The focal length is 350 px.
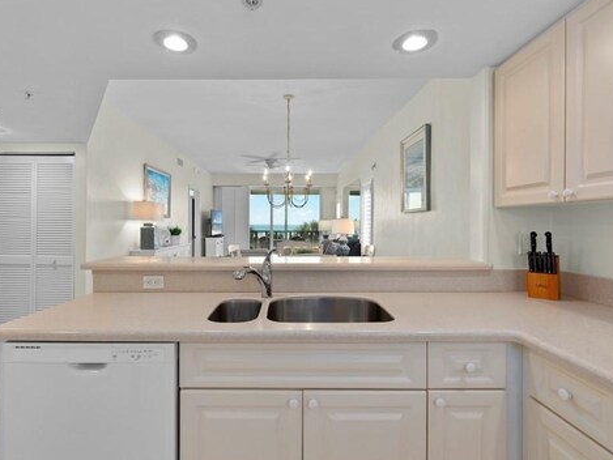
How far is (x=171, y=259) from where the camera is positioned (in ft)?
6.67

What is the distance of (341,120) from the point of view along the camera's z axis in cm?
444

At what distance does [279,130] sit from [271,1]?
350 cm

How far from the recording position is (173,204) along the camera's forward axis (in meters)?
5.63

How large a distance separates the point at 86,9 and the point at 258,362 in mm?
1517

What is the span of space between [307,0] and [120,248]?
11.5 ft

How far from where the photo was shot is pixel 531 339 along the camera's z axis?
121cm

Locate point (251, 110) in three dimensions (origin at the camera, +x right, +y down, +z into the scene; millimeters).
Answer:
(-638, -1369, 3963)

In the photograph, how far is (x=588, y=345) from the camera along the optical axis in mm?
1124

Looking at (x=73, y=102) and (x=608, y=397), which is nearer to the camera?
(x=608, y=397)

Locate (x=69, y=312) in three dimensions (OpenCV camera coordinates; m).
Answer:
(-0.99, 0.35, 1.41)

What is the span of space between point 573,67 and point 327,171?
7.24 metres

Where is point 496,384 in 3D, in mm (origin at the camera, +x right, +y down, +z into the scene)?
(656, 540, 1269)

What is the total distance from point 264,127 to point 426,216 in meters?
2.51

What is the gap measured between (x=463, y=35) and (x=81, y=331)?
1.95 metres

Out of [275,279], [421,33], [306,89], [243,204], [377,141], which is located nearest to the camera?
[421,33]

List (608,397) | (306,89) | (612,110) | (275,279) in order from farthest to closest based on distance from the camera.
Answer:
1. (306,89)
2. (275,279)
3. (612,110)
4. (608,397)

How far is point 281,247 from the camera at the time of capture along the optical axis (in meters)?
5.86

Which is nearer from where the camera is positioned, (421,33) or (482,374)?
(482,374)

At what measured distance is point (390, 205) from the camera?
4.33 metres

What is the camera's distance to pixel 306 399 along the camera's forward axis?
1235 millimetres

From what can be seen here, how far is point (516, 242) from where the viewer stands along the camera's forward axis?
76.7 inches

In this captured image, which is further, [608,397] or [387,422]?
[387,422]
